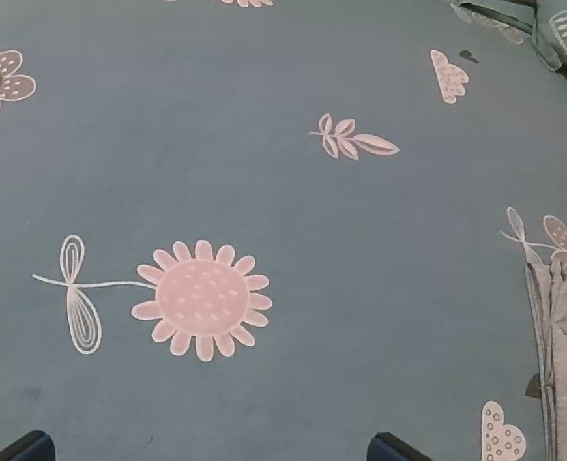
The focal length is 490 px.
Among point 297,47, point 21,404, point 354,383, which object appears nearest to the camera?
point 21,404

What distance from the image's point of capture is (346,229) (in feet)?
1.95

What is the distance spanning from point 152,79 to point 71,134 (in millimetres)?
145

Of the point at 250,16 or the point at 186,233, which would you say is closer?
the point at 186,233

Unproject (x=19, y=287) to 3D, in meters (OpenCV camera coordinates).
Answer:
(-0.287, 0.054, 0.477)

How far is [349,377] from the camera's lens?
1.639ft

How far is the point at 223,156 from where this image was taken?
61.3 cm

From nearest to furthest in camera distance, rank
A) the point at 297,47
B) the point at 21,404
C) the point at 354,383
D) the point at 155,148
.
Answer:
the point at 21,404
the point at 354,383
the point at 155,148
the point at 297,47

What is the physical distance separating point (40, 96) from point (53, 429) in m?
0.46

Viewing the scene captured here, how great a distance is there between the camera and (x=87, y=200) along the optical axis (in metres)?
0.55

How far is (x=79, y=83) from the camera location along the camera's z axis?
0.64 metres

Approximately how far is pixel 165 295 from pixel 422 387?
302 millimetres

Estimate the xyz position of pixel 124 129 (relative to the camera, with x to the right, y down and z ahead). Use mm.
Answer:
(-201, -138, 607)

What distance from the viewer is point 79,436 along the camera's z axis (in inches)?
16.10

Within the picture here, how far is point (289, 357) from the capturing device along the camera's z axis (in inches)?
19.48

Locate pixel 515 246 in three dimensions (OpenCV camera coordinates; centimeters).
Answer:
(33.3, 0.9, 64.3)

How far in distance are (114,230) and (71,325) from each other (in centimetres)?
12.2

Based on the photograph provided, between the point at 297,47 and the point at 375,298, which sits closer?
the point at 375,298

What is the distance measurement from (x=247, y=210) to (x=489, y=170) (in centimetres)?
38.8

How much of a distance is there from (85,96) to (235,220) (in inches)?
11.29

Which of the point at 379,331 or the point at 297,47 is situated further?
the point at 297,47

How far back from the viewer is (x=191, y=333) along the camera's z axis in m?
0.49

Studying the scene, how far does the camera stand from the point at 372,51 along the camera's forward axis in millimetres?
787
